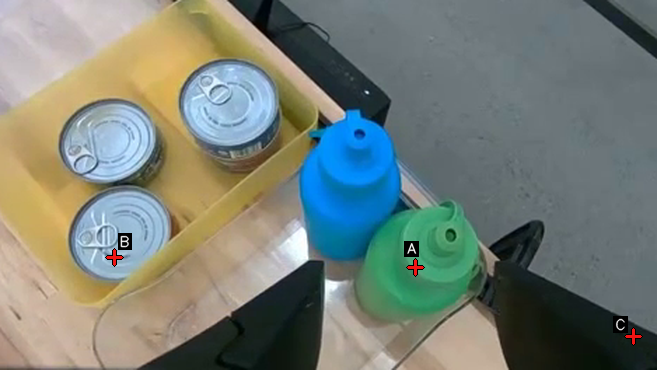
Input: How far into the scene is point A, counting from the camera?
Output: Approximately 0.262 metres.
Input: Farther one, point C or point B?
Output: Point B.
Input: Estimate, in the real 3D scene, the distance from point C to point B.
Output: Approximately 0.420 metres.
